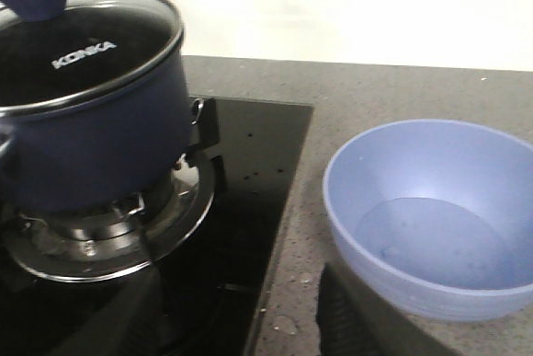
If I want the jaws centered on the pot seen at (x=68, y=103) vertically in the wrist view, how far up or down do I go? Answer: 2.1 cm up
Please say distance from gripper finger tip until the burner seen at (x=107, y=243). Answer: approximately 25.3 cm
Give me the side offset to the light blue bowl seen at (x=429, y=197), measured from the fingertips. Answer: 14.8 cm right
Determine the left-right offset of the pot seen at (x=68, y=103) from the fingertips. Answer: 9.3 cm left
